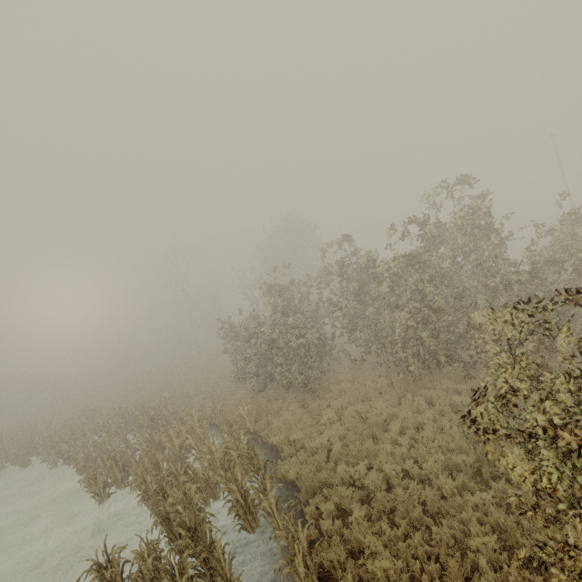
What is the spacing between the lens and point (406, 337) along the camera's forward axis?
1166 cm

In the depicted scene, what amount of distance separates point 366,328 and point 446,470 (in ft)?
25.1

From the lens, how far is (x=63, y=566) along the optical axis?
31.4 feet

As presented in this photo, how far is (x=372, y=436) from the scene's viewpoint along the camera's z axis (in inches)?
392

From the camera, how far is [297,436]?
1086cm

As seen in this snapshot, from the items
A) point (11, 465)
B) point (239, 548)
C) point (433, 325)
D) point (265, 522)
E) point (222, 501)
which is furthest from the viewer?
point (11, 465)

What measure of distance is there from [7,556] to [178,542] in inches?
420

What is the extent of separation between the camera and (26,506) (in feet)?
48.6

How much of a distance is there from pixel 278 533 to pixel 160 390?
24404 mm

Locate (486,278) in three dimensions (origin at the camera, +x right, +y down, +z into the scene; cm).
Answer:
(745, -47, 1111)

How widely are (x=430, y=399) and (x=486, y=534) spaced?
221 inches

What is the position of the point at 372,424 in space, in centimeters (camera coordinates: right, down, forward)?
(279, 456, 997)

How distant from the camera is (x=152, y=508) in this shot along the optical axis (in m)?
9.81

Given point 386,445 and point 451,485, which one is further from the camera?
point 386,445

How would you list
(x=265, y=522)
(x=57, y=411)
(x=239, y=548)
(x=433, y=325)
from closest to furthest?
(x=239, y=548)
(x=265, y=522)
(x=433, y=325)
(x=57, y=411)

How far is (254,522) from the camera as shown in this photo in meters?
7.79

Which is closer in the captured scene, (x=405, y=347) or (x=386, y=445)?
(x=386, y=445)

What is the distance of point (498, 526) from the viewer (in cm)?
568

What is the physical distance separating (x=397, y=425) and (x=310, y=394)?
5.49 m

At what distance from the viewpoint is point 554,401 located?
2951mm

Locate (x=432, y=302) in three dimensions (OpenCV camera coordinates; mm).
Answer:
(5125, 412, 10547)

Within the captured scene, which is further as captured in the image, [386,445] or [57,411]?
[57,411]
